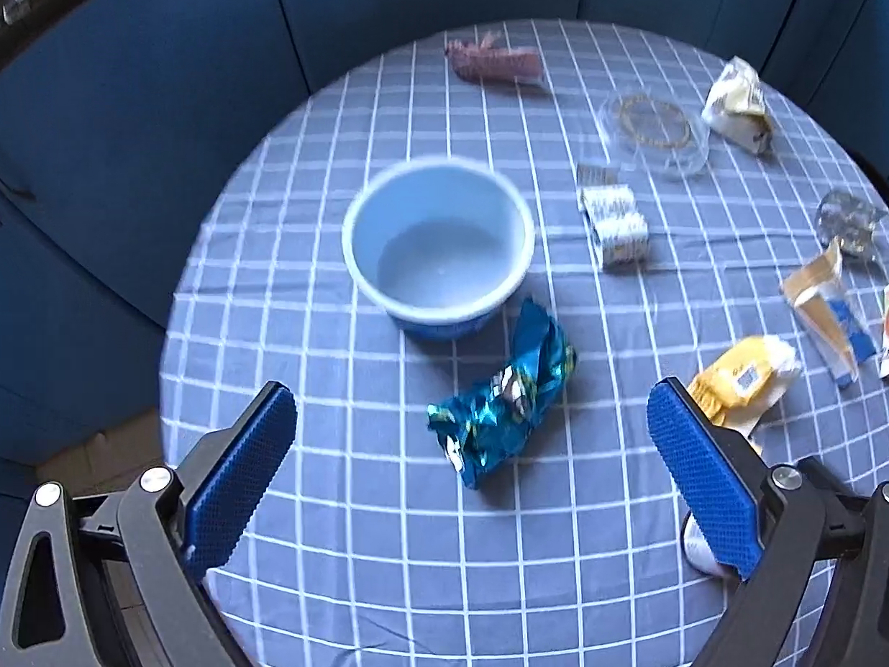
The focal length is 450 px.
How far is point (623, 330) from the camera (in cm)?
22.8
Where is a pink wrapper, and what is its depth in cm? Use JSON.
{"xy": [492, 58], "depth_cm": 29.9}
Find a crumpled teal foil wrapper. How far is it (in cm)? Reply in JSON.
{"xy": [506, 400], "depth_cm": 18.4}
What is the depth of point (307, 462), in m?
0.19
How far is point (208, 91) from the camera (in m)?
0.36
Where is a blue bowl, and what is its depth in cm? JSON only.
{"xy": [438, 249], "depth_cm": 24.3}
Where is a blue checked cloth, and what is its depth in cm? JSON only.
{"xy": [402, 562], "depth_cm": 17.2}
